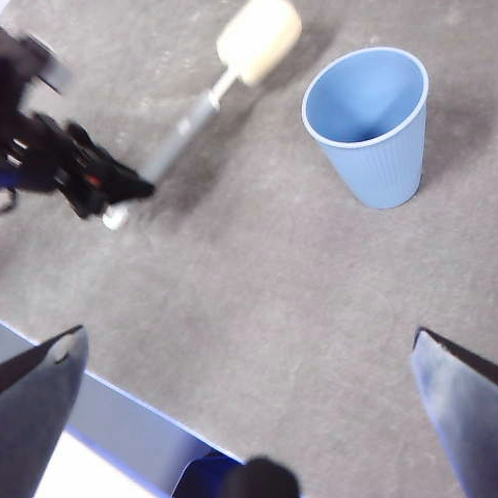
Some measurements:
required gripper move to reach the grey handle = left by 4.6 cm, then up by 3.5 cm, then forward by 37.7 cm
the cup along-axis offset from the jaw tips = 25.6 cm
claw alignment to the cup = right by 8.6 cm, then up by 4.6 cm
